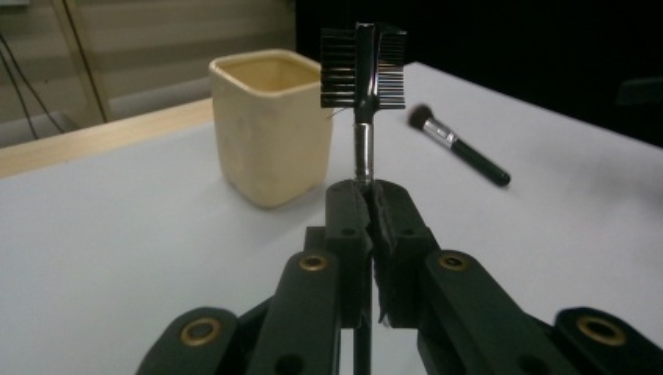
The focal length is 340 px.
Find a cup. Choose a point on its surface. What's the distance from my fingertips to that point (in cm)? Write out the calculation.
Where the fingertips would meet: pixel (361, 210), depth ≈ 11.4 cm
Cup: pixel (272, 122), depth ≈ 24.1 cm
Forward = object depth - fingertip depth = 24.1 - 11.4 = 12.7 cm
Right of the fingertips ≈ -5.2 cm
Down from the fingertips ≈ -5.4 cm
Distance = √(forward² + right² + down²) = √(12.7² + (-5.2)² + (-5.4)²) = 14.7 cm
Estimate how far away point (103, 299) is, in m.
0.215
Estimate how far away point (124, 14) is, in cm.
123.1
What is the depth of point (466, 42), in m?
1.078
